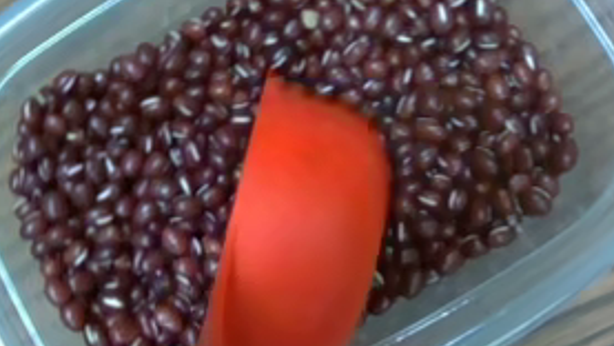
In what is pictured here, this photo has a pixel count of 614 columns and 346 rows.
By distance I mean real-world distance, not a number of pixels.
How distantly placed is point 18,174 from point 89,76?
0.102 ft

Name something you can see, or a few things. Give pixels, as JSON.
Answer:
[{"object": "scoop", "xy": [304, 238]}]

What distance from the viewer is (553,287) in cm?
15.1

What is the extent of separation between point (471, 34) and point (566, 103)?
0.095 ft

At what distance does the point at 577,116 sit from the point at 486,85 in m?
0.022

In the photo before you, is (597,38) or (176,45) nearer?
(597,38)

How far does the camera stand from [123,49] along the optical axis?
18.4 centimetres

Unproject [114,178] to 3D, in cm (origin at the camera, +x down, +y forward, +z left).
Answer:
(0.1, 18.0, 4.9)

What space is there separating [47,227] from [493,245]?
0.110 meters

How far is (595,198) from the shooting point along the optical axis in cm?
16.5

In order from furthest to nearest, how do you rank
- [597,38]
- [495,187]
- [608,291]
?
[608,291], [495,187], [597,38]

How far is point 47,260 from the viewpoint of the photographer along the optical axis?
173mm

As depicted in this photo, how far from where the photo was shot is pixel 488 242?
181mm

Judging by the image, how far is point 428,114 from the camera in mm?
192

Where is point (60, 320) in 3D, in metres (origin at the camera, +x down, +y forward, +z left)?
(0.036, 0.167, 0.059)

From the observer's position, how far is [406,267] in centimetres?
18.4

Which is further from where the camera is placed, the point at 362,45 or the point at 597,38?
the point at 362,45

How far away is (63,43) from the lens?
0.548 ft
